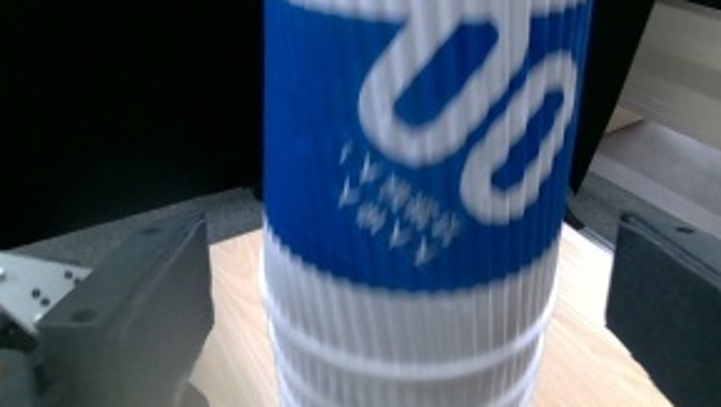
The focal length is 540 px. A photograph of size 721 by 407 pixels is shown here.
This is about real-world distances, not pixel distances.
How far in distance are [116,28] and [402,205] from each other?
121.1 centimetres

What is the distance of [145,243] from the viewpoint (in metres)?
0.087

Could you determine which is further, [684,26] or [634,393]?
[684,26]

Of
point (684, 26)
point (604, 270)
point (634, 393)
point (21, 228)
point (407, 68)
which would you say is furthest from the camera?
point (684, 26)

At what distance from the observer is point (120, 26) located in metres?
1.129

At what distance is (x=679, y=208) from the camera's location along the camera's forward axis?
1729 mm

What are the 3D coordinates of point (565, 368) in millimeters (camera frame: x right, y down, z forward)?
(175, 141, 461)

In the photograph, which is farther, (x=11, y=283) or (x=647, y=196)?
(x=647, y=196)

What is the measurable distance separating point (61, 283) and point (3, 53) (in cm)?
98.8

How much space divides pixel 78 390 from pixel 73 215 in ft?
4.690

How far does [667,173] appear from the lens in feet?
6.135

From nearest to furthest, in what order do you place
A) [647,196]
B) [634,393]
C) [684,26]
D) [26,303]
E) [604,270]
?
[26,303] → [634,393] → [604,270] → [684,26] → [647,196]

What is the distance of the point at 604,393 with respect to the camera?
44.1cm

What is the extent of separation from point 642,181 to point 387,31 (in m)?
2.012

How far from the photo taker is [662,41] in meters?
1.576

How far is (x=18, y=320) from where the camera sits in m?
0.277

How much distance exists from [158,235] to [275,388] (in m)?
0.393

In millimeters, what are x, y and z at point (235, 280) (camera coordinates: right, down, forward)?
(-127, 79, 553)

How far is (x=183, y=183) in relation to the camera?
1.415 metres

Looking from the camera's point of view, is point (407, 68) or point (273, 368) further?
point (273, 368)

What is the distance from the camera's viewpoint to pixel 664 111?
1.626m

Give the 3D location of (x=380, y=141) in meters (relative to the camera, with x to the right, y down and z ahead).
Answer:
(0.003, -0.010, 0.089)

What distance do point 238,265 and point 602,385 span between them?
363mm
